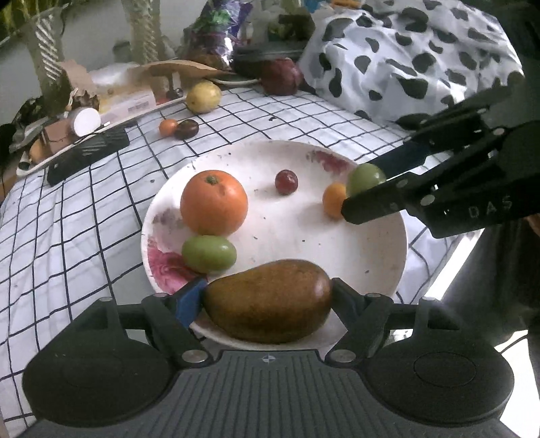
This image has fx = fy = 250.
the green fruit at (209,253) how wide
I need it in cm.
2.7 cm, roughly.
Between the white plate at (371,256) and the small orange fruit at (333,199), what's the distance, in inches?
My estimate is 2.2 in.
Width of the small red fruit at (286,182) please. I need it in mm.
About 22 mm.
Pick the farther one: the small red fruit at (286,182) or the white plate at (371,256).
The small red fruit is deeper.
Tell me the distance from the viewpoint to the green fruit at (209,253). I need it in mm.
About 163 mm.
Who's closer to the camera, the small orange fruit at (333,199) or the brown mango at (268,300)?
The brown mango is nearer.
